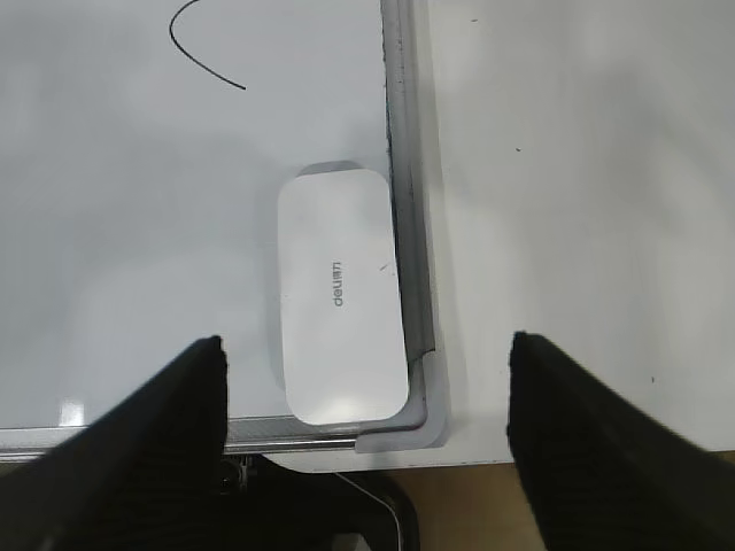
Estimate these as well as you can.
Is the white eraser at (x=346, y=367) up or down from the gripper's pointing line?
Down.
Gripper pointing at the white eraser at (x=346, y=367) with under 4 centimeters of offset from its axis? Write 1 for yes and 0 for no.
0
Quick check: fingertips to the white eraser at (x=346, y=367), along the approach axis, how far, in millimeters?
Around 124 millimeters.
